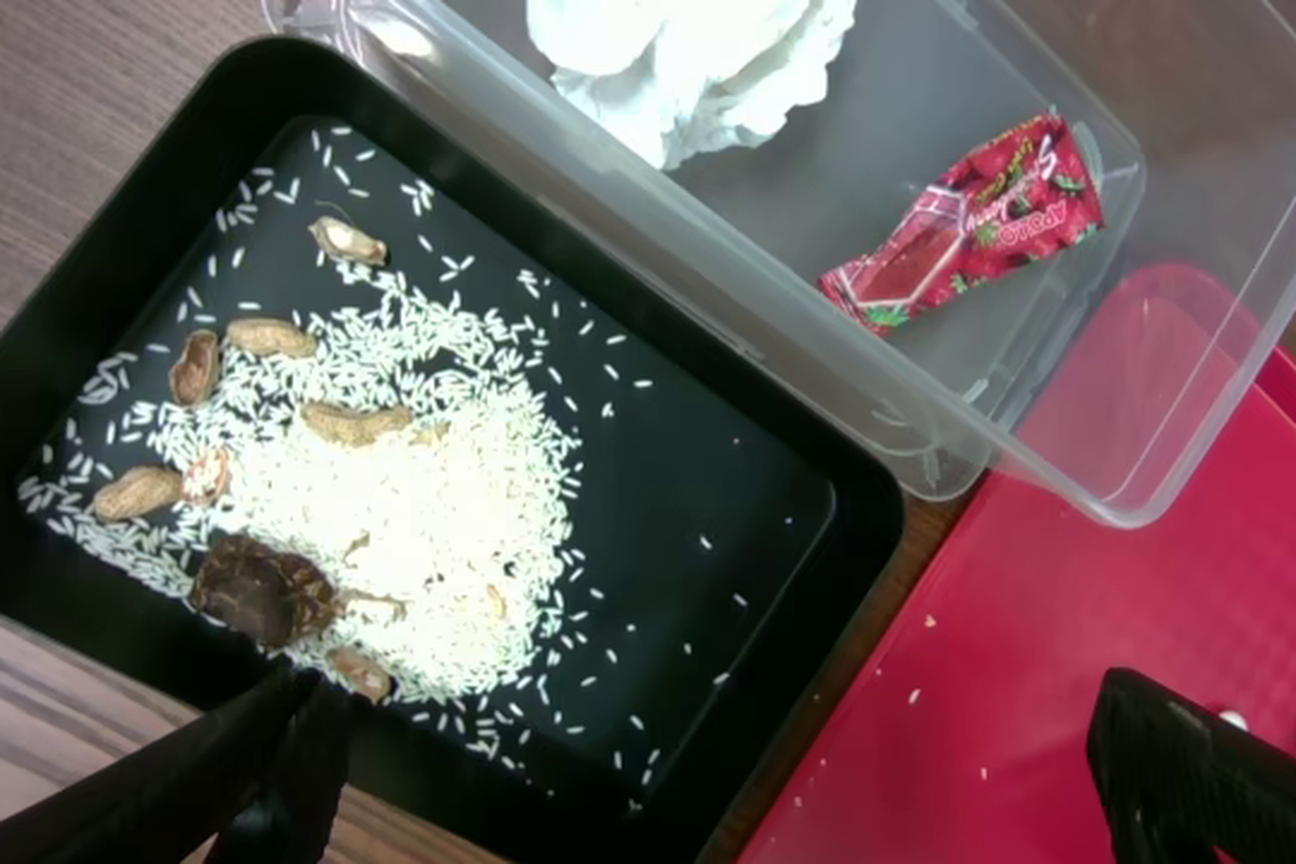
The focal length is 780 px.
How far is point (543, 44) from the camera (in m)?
0.255
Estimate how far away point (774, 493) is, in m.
0.319
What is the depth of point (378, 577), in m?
0.278
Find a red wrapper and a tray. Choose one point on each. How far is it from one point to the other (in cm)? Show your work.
Red wrapper: at (1009, 207), depth ~ 31.9 cm
Tray: at (730, 507), depth ~ 31.4 cm
Gap across the image ~ 16.8 cm
Depth gap = 31.9 - 31.4 = 0.5 cm
Distance = sqrt(gap across the image**2 + depth gap**2) = sqrt(16.8**2 + 0.5**2) = 16.8 cm
